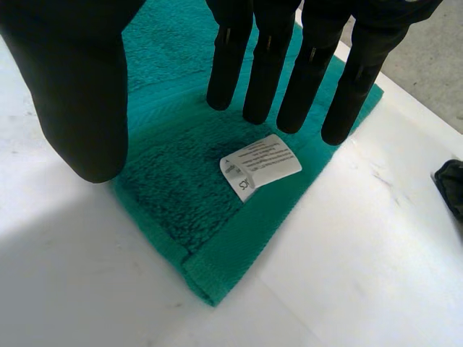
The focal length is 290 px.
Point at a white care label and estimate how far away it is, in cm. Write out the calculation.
Location: (260, 165)
Opposite edges: (248, 145), (269, 183)
Apparent size = √((269 - 248)² + (183 - 145)²) = 43 px
Actual size ≈ 2.5 cm
Depth = focal length × actual size / apparent size = 290 × 2.5 / 43 = 16.9 cm
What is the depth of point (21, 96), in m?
0.122
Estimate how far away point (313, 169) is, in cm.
18.8
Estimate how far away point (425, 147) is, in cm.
33.3
